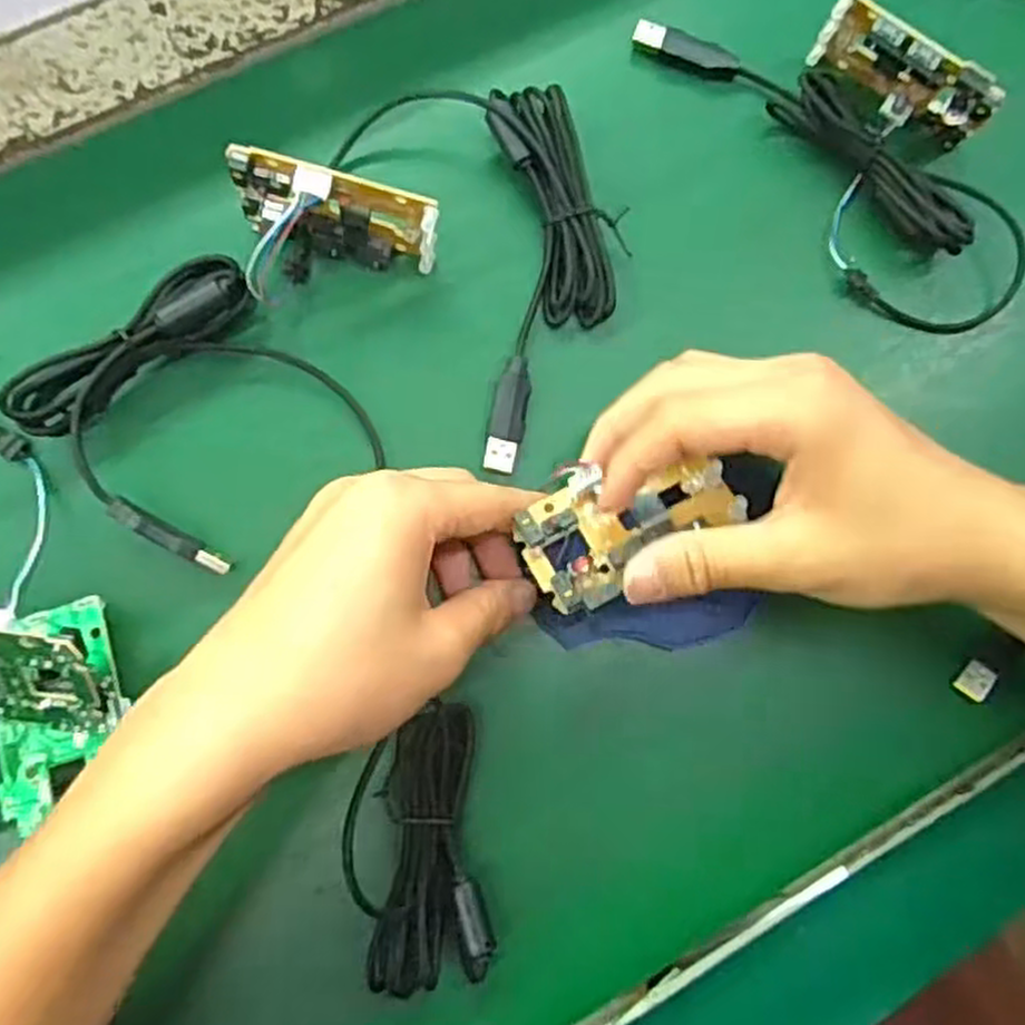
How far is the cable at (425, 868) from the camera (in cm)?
32.0
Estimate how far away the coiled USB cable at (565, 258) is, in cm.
35.5
